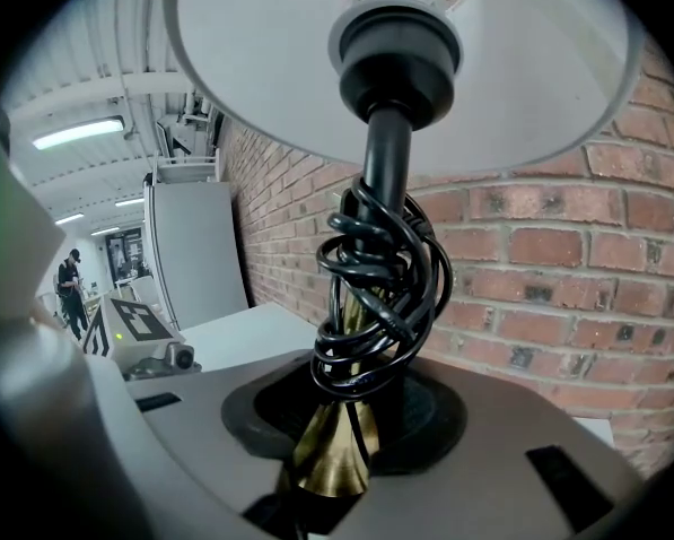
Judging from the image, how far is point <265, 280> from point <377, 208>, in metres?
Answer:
0.958 metres
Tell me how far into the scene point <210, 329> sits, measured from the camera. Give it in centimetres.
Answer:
63.7 centimetres
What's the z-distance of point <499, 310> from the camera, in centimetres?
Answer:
19.2 centimetres
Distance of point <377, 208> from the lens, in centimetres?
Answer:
6.4 centimetres
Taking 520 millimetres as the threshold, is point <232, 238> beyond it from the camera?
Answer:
Yes
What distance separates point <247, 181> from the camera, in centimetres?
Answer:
88.5 centimetres
